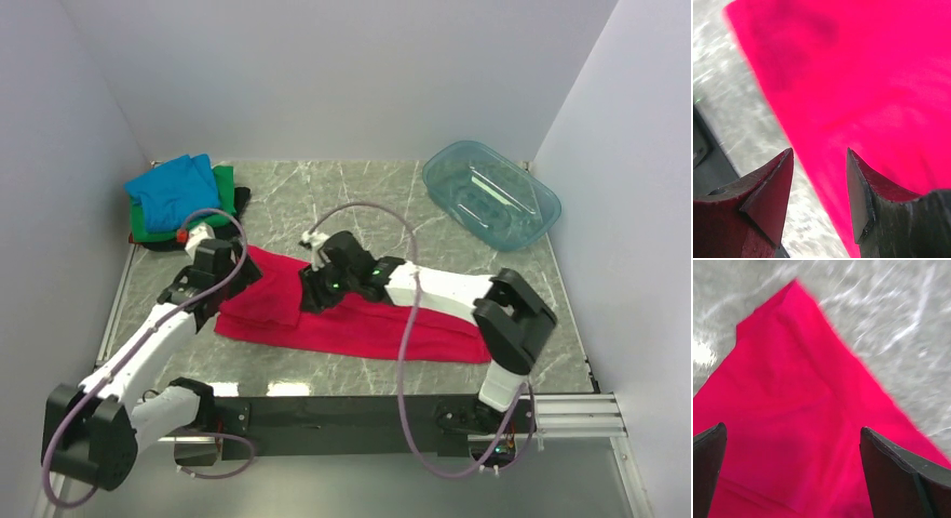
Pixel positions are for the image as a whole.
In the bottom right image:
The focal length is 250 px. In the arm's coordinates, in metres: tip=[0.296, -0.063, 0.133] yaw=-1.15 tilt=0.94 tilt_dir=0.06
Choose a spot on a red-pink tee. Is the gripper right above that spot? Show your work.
Red-pink tee: pixel (803, 420)
Where the gripper would land: (746, 416)
Error right in the image: about 0.063 m
Error up in the image: about -0.006 m
Image right, in the arm's axes = (cos(yaw), sin(yaw)) = (cos(-1.15), sin(-1.15)) = (0.408, -0.913)
Image up, in the arm's axes = (-sin(yaw), cos(yaw)) = (0.913, 0.408)
Move = error right * image right + error up * image up = 0.063 * (0.408, -0.913) + (-0.006) * (0.913, 0.408) = (0.020, -0.060) m
New position = tip + move = (0.296, -0.063) + (0.020, -0.060) = (0.316, -0.123) m
Length of the move = sqrt(0.020^2 + (-0.060)^2) = 0.063 m
Lined up (within 0.02 m)? 0.063 >= 0.02, so no
